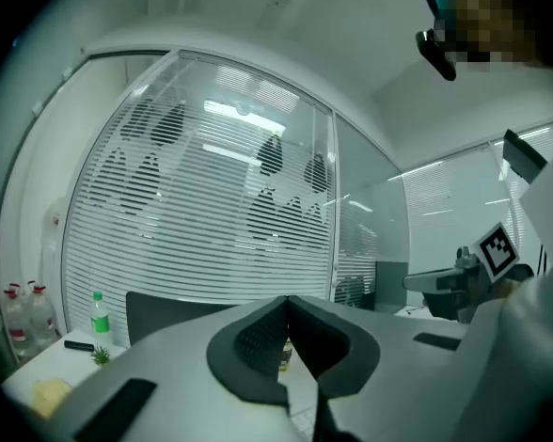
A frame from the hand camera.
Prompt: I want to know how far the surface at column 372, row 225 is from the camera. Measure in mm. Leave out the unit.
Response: 922

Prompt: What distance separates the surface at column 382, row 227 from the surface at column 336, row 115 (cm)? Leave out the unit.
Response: 99.4

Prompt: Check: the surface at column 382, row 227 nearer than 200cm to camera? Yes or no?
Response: Yes

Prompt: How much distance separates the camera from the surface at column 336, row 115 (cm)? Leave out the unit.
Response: 95.6

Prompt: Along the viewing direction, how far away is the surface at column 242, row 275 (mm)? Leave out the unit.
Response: 531

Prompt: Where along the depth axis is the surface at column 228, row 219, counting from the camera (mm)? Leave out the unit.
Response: 551

